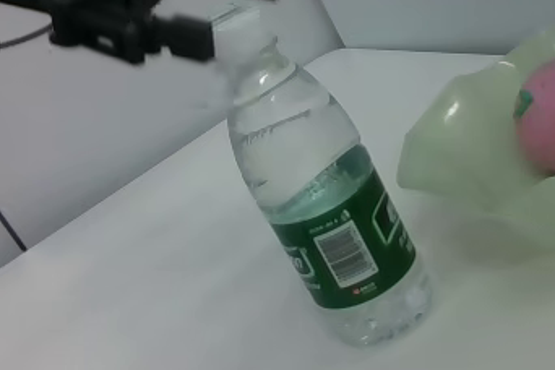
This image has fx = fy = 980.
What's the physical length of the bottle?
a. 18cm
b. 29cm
a. 18cm
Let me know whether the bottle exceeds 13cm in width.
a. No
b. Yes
a. No
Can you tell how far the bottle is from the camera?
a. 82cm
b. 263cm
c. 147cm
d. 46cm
d. 46cm
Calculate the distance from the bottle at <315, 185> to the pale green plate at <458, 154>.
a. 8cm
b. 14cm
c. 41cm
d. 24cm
b. 14cm
